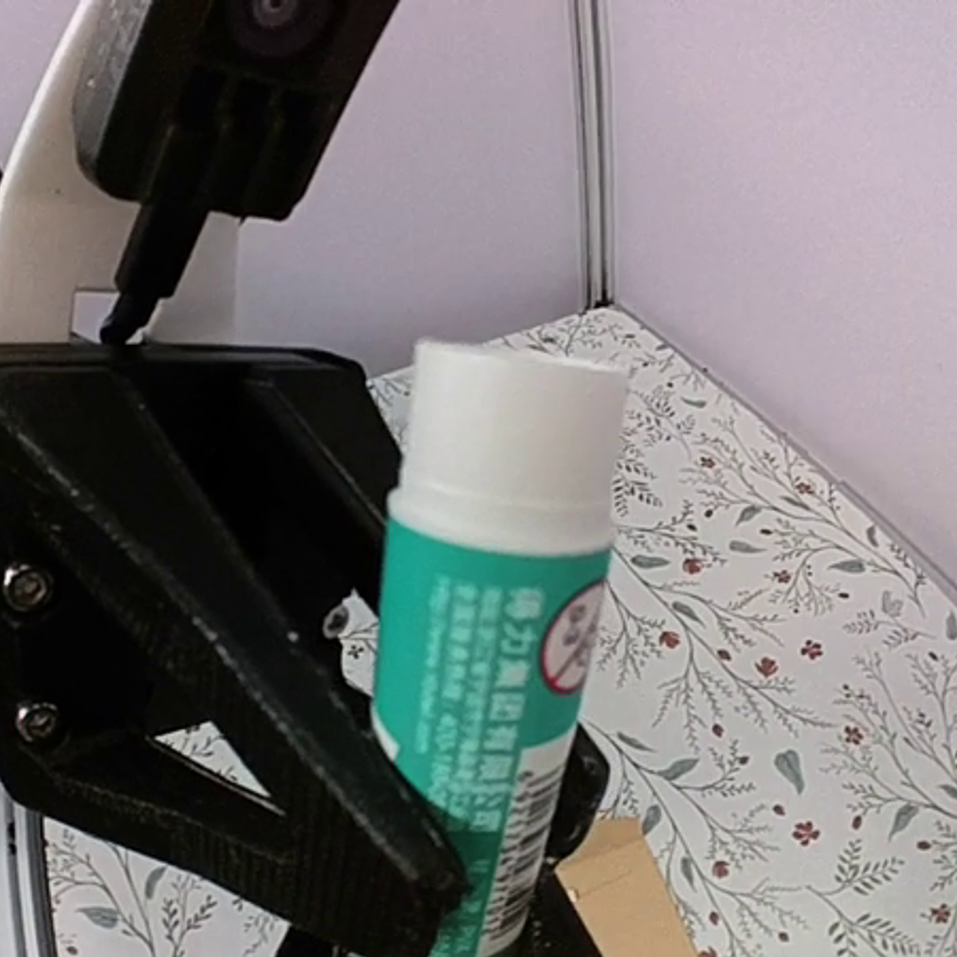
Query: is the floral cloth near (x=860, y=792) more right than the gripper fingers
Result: Yep
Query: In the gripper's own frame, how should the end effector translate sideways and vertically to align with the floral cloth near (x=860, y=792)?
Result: 27.9 centimeters right, then 24.3 centimeters down
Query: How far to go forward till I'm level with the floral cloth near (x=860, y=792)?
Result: ~20.6 centimeters
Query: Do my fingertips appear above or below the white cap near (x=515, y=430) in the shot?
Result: Below
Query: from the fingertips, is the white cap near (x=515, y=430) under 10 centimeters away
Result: Yep
